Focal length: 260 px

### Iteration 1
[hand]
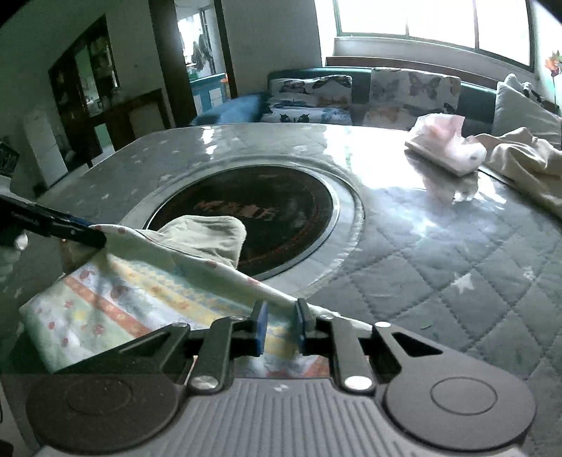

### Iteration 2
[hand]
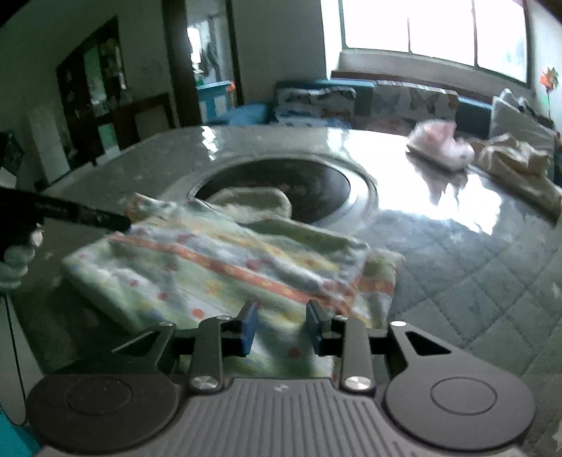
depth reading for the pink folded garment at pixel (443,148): 36.5 cm
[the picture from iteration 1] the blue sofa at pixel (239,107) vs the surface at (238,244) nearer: The surface at (238,244)
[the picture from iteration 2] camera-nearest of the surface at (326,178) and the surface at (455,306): The surface at (455,306)
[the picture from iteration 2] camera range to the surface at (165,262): 20.8 cm
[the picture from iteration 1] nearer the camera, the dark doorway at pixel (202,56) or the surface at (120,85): The surface at (120,85)
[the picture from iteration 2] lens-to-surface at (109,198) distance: 39.6 cm
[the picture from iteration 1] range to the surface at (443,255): 19.9 cm
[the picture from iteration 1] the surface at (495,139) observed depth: 31.9 cm
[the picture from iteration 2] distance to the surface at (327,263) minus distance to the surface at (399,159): -20.8 cm
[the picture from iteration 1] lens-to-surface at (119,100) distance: 224.5 cm
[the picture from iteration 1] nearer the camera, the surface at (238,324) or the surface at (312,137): The surface at (238,324)
